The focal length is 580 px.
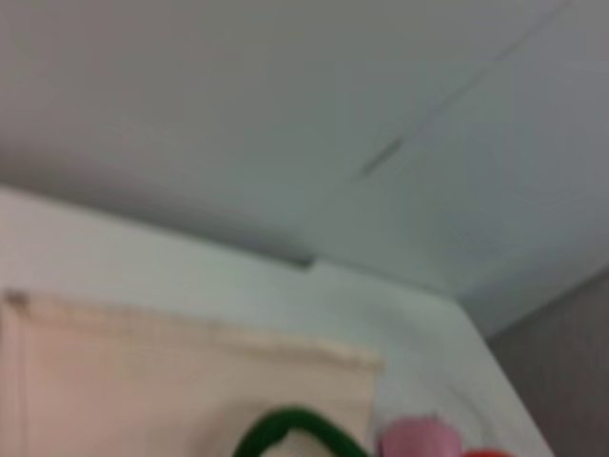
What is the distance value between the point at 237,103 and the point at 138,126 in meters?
0.07

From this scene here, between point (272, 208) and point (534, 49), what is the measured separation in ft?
0.83

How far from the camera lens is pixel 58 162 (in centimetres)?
40.6

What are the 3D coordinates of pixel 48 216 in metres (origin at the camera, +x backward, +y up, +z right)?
(-0.354, 0.009, -0.151)

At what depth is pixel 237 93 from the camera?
406 mm

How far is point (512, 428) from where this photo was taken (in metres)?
0.69

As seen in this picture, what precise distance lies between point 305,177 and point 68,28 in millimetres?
233

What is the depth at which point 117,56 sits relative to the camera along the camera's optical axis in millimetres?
356

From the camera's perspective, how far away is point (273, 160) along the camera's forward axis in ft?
1.56

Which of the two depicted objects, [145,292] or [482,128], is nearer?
[145,292]

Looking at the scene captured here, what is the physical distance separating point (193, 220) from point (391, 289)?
0.28 m

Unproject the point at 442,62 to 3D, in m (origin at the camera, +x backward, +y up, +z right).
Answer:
(-0.449, 0.130, 0.111)

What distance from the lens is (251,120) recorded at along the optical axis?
43.2cm

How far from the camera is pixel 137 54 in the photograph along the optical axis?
359mm

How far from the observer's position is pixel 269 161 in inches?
18.71

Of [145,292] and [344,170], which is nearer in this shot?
[145,292]

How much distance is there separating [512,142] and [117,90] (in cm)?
38.7

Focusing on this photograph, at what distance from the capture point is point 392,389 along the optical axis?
53.6 centimetres

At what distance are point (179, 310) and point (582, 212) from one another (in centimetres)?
63.1

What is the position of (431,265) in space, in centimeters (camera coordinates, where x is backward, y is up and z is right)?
(-76.8, -4.5, 17.6)
